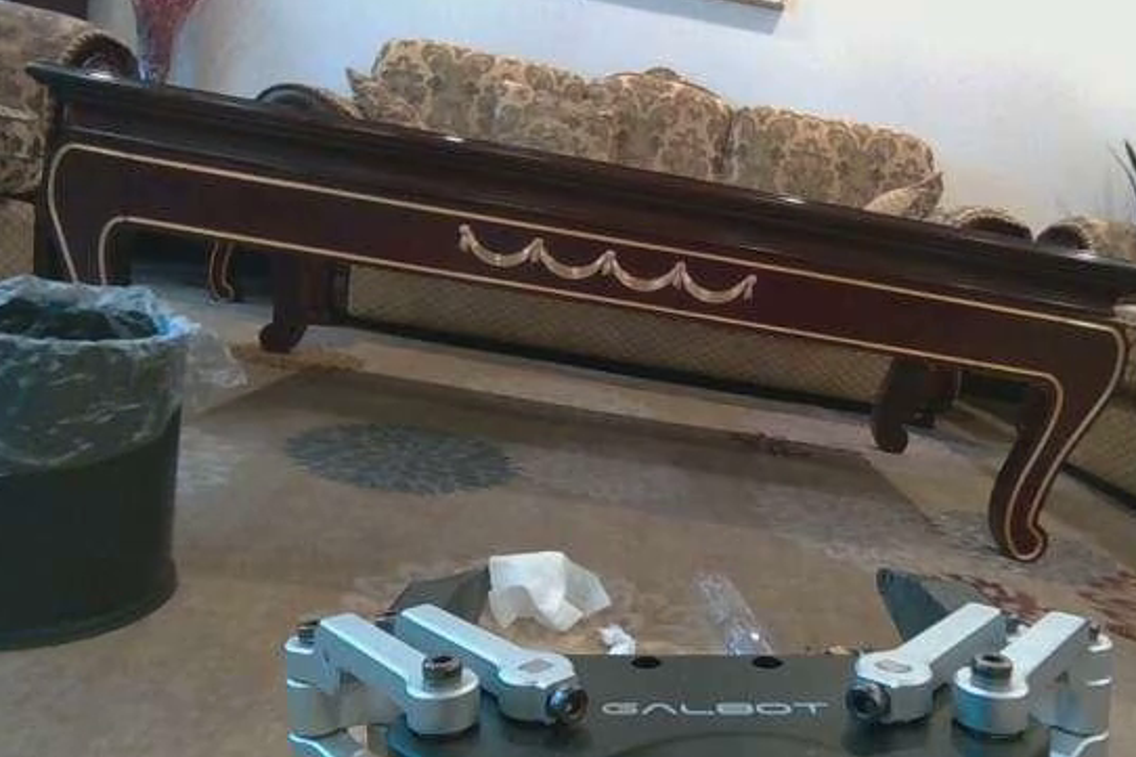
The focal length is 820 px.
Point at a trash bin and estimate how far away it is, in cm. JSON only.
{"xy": [84, 363], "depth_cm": 65.4}
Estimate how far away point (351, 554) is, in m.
0.955
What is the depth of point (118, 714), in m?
0.618
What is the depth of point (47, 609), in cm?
68.5
